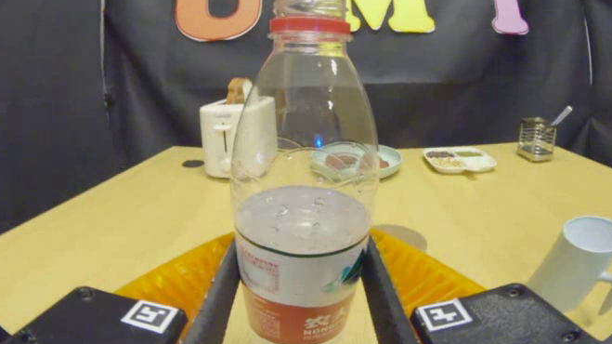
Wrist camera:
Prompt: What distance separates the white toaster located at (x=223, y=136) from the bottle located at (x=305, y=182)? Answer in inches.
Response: It's about 19.3 in.

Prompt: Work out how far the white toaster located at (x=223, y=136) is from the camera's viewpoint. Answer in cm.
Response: It's about 56.3 cm away.

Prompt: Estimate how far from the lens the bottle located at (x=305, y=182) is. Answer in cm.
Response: Looks like 10.6 cm.

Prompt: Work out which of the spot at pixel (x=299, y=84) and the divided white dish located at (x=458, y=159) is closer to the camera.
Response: It looks like the spot at pixel (x=299, y=84) is nearer.

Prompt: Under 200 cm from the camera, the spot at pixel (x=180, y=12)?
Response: yes

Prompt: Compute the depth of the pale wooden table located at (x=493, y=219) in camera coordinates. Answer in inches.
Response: Estimated at 15.8 in.

